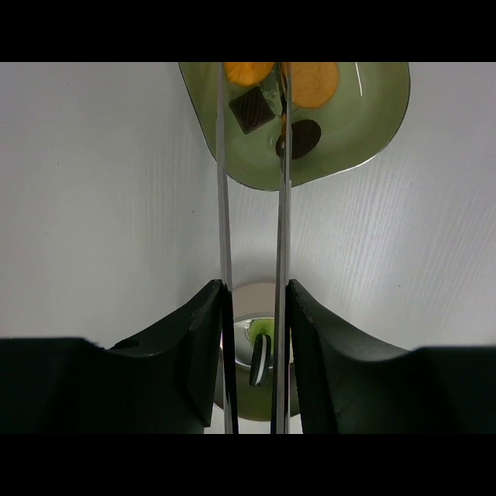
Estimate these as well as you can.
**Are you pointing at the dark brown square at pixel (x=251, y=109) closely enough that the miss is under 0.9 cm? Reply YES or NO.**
NO.

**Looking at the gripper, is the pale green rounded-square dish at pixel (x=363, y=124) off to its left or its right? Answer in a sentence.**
Measured against the claw, the pale green rounded-square dish at pixel (x=363, y=124) lies right.

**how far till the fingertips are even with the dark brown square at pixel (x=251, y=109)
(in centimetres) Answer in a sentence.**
For the fingertips to be even with the dark brown square at pixel (x=251, y=109), the arm must advance 14.4 cm.

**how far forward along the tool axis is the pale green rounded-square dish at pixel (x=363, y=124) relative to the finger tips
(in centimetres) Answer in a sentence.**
The forward distance from the fingertips along the tool axis to the pale green rounded-square dish at pixel (x=363, y=124) is 13.8 cm.

